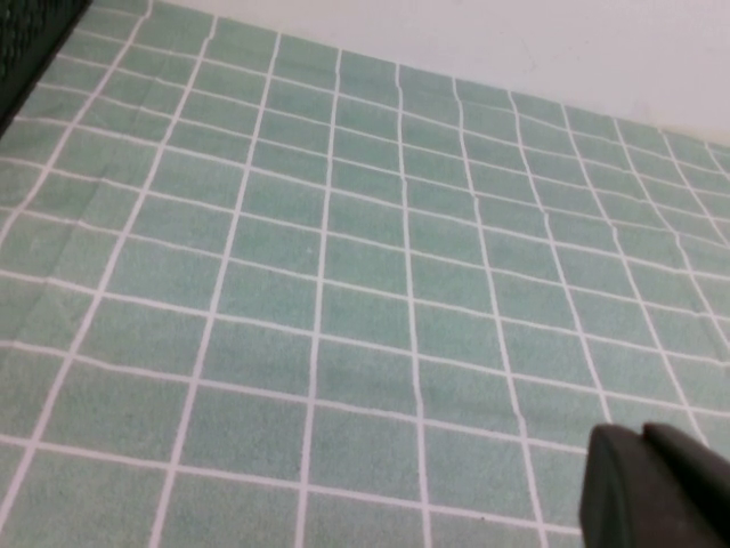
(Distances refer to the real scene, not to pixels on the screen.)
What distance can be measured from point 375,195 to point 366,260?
6.0 centimetres

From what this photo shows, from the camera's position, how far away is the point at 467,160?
1.511 feet

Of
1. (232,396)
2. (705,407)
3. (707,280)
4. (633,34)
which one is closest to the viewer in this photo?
(232,396)

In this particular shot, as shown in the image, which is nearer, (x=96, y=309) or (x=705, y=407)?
(x=96, y=309)

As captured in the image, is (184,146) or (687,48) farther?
(687,48)

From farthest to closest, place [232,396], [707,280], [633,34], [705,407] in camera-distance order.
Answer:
[633,34] > [707,280] > [705,407] > [232,396]

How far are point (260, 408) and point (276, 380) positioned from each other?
16 mm

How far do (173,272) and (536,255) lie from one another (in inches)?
8.25

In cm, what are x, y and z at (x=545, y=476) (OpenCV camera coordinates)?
(7.9, 8.1, 28.8)

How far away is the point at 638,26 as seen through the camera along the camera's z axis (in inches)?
20.69

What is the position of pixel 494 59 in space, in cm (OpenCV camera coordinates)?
(10.7, -17.3, 53.9)

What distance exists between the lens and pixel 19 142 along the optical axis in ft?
1.134

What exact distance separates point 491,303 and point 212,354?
0.496ft

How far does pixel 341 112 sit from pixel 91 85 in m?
0.154

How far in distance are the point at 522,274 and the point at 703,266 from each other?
144 mm

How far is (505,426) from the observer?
301mm

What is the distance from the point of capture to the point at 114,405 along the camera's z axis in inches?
9.96

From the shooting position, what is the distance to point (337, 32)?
0.519 m

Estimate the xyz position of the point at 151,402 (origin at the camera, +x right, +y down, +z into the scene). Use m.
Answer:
(-0.077, 0.045, 0.258)

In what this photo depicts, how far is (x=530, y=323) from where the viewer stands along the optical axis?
1.169 ft

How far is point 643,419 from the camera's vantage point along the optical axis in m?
0.330

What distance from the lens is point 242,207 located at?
358 mm

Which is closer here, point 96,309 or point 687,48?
point 96,309
